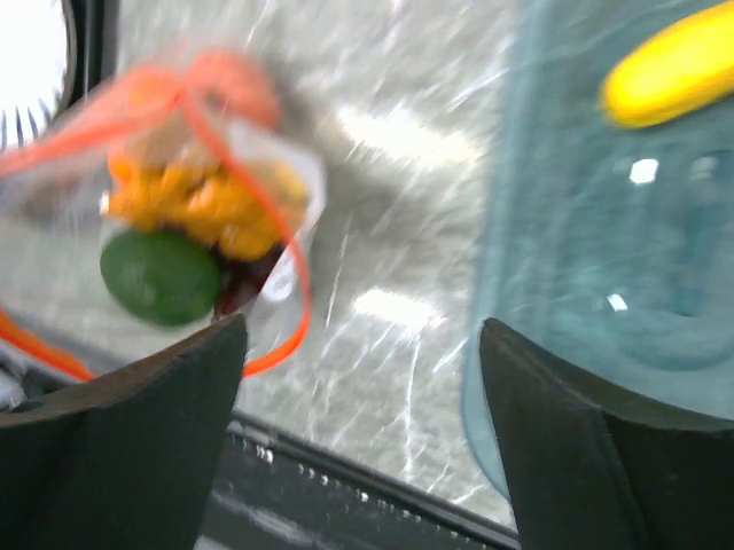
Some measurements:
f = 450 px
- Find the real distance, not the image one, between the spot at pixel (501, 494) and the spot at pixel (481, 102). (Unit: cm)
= 29.9
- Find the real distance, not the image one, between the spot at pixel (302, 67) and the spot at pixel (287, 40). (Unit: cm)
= 2.6
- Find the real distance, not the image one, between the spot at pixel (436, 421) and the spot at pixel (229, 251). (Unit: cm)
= 20.8
